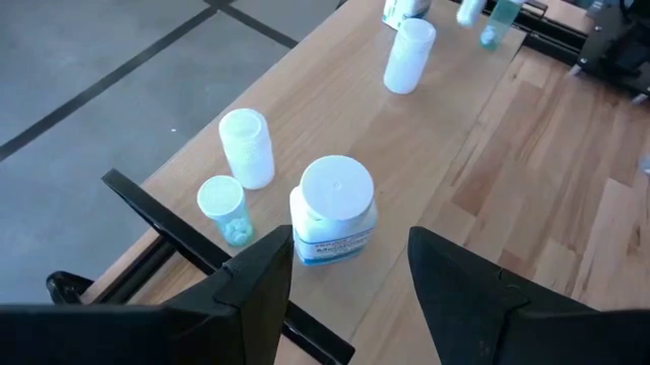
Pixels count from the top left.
**Question:** what depth is the labelled white-capped bottle at (335,207) at
Reply in plain English.
**Answer:** The distance from the camera to the labelled white-capped bottle at (335,207) is 16.8cm.

**Question:** Point (188,148) and point (561,149): which one is nearer to the camera? Reply in plain English.
**Answer:** Checking point (188,148) against point (561,149), the one with less depth is point (188,148).

**Question:** Distance of point (315,195) from the lens? Reply in plain English.
**Answer:** The image puts point (315,195) at a depth of 17.1cm.

**Question:** Camera-to-point (295,155) range? Reply in plain English.
**Answer:** The camera depth at point (295,155) is 28.0cm.

